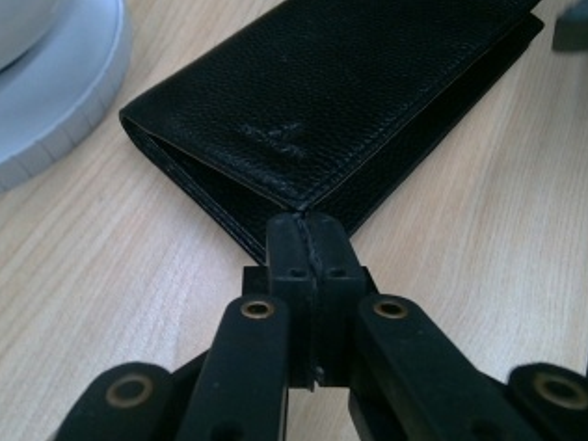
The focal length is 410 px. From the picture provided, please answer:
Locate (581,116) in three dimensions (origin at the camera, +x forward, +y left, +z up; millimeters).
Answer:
(207, -138, 50)

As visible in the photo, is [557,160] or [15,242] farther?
[557,160]

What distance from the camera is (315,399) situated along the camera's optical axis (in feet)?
0.44

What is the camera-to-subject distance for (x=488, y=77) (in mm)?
199

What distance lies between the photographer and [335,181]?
107mm

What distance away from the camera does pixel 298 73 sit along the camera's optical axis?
0.480 ft

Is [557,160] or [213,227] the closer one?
[213,227]

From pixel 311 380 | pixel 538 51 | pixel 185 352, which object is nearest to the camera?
pixel 311 380

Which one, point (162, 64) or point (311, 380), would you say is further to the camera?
point (162, 64)

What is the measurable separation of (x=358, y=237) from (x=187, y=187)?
0.07 meters

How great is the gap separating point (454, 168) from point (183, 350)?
0.14 metres

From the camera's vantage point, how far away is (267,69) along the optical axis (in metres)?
0.15

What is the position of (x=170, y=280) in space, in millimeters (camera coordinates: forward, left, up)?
(142, 45, -21)

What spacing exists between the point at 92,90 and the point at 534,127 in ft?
0.65

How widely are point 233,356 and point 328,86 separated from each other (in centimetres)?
10.5

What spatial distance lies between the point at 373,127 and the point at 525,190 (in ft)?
0.33

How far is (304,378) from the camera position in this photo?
0.08 m

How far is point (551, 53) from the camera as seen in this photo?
221 mm

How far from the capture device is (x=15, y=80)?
148 mm

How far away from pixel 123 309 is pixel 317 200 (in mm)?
81

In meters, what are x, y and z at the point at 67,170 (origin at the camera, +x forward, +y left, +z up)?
(0.151, 0.089, 0.020)

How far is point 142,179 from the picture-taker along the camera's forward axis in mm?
155

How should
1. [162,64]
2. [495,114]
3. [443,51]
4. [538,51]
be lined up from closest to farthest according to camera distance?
[443,51] < [162,64] < [495,114] < [538,51]
